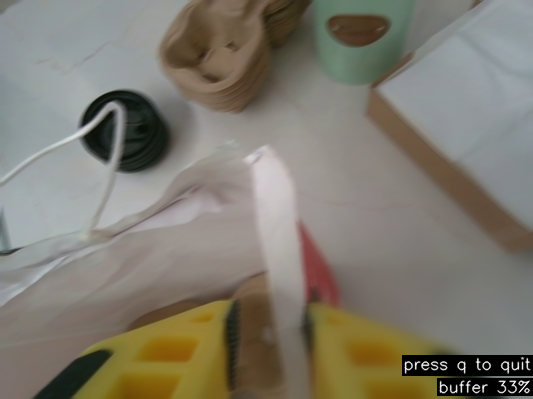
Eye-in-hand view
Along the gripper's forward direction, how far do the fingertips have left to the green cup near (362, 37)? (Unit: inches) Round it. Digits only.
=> 11
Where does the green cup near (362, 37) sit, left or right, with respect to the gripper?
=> right
